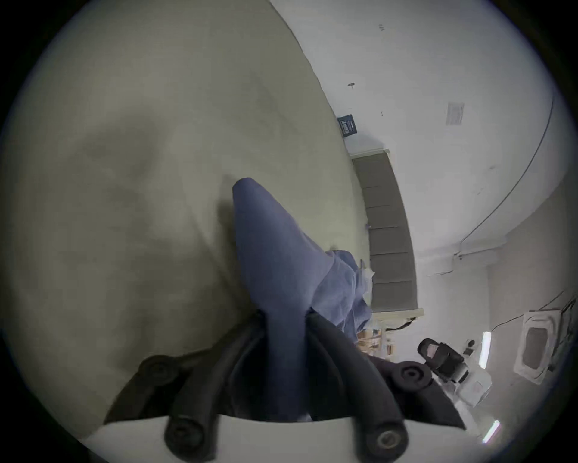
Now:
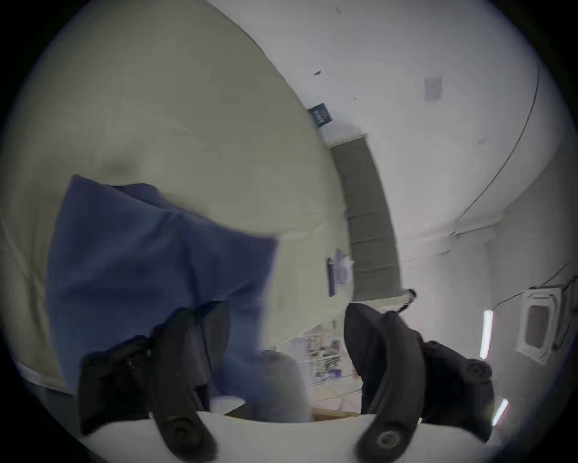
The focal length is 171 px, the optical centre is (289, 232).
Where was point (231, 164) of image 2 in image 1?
[301, 156]
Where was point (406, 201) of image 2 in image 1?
[417, 219]
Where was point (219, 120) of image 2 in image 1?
[290, 109]
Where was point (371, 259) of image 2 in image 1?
[388, 272]
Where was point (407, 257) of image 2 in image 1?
hidden
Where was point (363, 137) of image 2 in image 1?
[385, 152]
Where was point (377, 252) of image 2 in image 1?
[394, 266]
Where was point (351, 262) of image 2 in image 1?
[372, 274]
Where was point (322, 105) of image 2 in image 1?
[350, 116]
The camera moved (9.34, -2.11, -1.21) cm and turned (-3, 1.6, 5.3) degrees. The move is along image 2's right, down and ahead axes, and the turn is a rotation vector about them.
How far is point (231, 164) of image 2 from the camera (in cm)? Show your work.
Same point in image 1: (301, 156)
Lens distortion: too large to triangulate
Depth ~ 25.1 cm
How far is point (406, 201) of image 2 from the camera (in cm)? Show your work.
Same point in image 1: (417, 219)
Lens distortion: too large to triangulate
Depth ~ 212.9 cm
